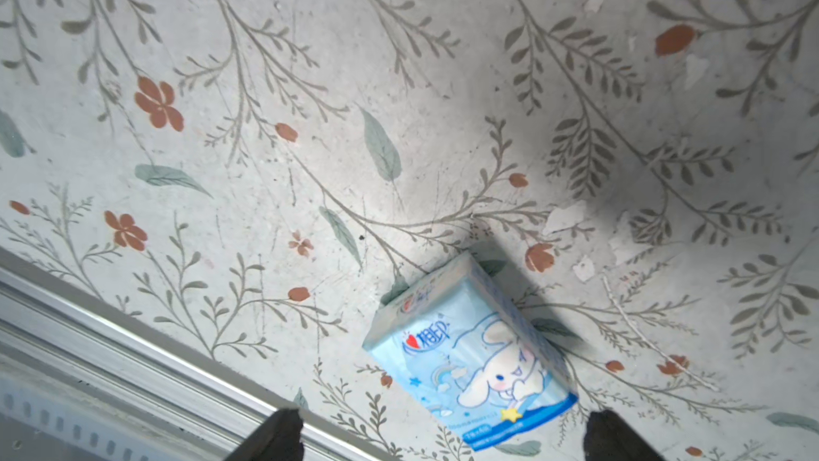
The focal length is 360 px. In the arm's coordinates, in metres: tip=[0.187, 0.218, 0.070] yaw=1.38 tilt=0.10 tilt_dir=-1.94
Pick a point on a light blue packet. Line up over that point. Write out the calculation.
Light blue packet: at (469, 353)
Where the gripper would land: (460, 329)
Gap right in the image ≈ 0.004 m
Gap up in the image ≈ -0.009 m
Image right, in the arm's axes = (cos(yaw), sin(yaw)) = (cos(1.38), sin(1.38)) = (0.190, 0.982)
Image up, in the arm's axes = (-sin(yaw), cos(yaw)) = (-0.982, 0.190)
Move = gap right · image right + gap up · image up = 0.004 · (0.190, 0.982) + (-0.009) · (-0.982, 0.190) = (0.010, 0.002) m
New position = tip + move = (0.187, 0.218) + (0.010, 0.002) = (0.197, 0.220) m
Length of the move = √(0.010² + 0.002²) = 0.010 m
Lined up to begin with (within 0.02 m)? 0.010 < 0.02, so yes
